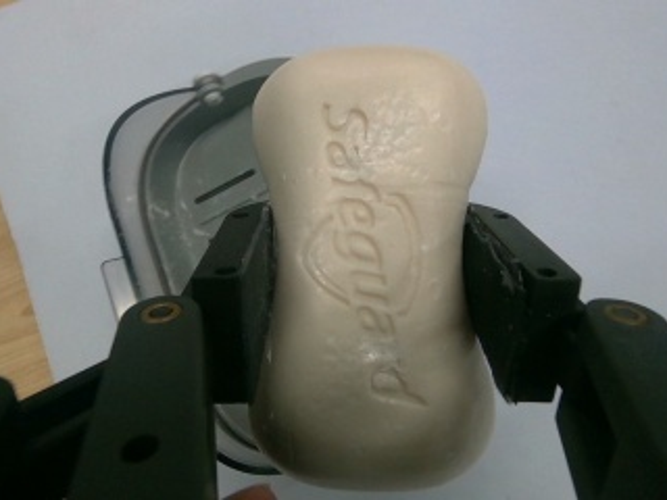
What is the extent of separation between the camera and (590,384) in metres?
0.068

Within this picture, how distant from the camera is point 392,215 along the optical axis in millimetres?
88

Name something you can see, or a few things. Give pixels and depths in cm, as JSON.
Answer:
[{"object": "grey metal soap dish", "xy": [174, 196], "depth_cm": 15.9}]

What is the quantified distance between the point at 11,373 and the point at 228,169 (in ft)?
0.405

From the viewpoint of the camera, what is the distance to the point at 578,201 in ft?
0.610

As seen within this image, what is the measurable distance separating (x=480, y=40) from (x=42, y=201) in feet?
0.651

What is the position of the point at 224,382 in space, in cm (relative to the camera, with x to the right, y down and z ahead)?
(-1.9, 2.3, 7.8)

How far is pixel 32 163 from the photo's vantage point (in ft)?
0.610

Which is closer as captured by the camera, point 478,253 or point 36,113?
point 478,253

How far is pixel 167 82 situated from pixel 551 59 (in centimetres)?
16.8

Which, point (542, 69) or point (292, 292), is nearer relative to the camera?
point (292, 292)

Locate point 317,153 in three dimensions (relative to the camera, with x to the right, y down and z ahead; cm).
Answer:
(-0.3, -1.9, 9.0)

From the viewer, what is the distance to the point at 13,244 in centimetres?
18.6

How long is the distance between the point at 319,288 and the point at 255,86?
9.1 cm

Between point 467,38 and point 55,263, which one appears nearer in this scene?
point 55,263

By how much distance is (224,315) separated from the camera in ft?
0.247

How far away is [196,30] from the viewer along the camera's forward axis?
0.198 m

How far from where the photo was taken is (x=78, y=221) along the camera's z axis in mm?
181
